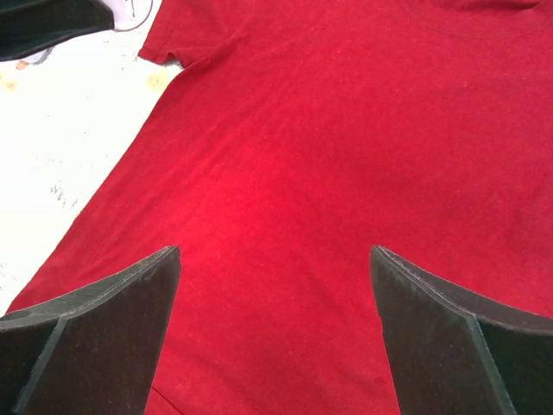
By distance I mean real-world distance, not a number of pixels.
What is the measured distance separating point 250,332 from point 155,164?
0.708 feet

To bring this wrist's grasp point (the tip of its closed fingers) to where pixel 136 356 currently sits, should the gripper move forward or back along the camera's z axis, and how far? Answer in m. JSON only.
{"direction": "back", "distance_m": 0.046}

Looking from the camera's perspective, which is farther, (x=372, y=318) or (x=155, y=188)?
(x=155, y=188)

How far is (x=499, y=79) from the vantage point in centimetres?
32.3

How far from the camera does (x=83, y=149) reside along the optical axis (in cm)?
42.3

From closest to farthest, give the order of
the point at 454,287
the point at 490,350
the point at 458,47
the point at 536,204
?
the point at 490,350 < the point at 454,287 < the point at 536,204 < the point at 458,47

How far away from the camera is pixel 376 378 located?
28.2 cm

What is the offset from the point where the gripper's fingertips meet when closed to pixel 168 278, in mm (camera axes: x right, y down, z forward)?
(-41, 7, -17)

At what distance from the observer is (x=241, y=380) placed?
0.307 meters

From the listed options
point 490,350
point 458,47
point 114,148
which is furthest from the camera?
point 114,148

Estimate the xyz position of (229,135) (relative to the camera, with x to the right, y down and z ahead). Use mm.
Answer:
(-53, -84, 377)

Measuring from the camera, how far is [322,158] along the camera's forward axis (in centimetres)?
34.5

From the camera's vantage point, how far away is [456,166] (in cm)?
31.2

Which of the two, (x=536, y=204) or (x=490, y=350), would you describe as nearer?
(x=490, y=350)

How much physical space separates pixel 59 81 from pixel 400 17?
449 mm

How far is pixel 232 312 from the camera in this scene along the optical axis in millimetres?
325

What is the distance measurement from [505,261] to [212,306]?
265mm

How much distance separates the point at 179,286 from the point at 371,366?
19.6cm

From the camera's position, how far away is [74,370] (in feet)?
0.239

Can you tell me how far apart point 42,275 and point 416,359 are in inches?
16.61

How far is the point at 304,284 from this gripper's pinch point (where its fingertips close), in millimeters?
177

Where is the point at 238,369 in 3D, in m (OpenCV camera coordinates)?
(-0.036, 0.145, 0.310)

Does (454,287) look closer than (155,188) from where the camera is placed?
Yes

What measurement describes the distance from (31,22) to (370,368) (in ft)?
1.099

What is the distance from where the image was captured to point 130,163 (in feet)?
1.310

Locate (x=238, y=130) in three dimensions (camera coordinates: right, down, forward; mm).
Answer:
(-43, -90, 376)

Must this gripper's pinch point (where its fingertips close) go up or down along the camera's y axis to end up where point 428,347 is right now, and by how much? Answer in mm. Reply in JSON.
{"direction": "down", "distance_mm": 18}
